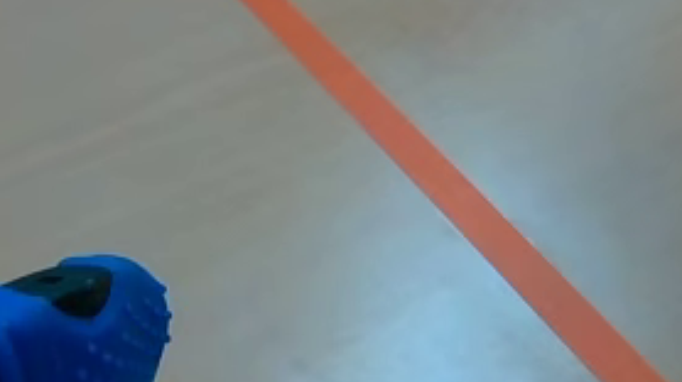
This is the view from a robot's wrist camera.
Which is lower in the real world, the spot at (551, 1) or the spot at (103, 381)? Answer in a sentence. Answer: The spot at (551, 1) is lower.
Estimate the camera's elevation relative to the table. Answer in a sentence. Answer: It's 30.4 cm up.
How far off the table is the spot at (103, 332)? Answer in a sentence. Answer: It's 21.9 cm up.
